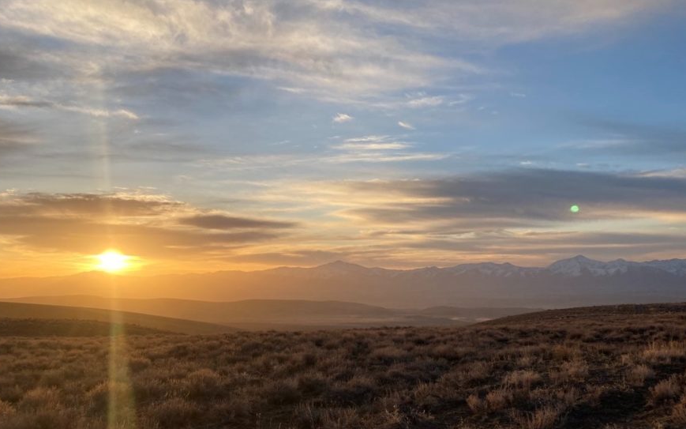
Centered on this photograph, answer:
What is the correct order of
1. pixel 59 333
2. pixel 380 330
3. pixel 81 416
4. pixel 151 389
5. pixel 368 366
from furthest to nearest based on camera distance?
pixel 59 333
pixel 380 330
pixel 368 366
pixel 151 389
pixel 81 416

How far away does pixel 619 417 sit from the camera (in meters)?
8.73

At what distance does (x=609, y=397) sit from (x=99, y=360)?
15.7 metres

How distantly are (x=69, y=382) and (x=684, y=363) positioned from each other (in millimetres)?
14770

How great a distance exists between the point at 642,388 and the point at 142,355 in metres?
16.2

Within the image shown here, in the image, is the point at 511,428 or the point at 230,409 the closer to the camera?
the point at 511,428

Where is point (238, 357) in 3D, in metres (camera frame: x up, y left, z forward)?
(-4.70, 3.42, 18.24)

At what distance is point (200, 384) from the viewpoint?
13141 mm

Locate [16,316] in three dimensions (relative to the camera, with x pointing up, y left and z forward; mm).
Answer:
(-11987, 38241, 65103)

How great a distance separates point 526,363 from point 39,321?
4058 cm

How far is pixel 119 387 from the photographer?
42.4 feet

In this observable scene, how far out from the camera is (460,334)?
78.3ft

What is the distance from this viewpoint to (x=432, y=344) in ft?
67.0

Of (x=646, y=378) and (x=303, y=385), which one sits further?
(x=303, y=385)

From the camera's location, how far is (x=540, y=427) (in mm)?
8263

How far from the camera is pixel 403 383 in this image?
13467 millimetres

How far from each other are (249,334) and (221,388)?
49.3ft

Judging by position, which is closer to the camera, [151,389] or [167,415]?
[167,415]

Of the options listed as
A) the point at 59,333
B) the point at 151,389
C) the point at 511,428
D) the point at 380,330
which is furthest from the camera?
the point at 59,333

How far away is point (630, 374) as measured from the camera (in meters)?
11.0

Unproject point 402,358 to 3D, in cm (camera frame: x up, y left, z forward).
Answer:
(-440, -181, 1700)

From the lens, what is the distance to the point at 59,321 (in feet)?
146

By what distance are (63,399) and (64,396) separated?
16.2 inches
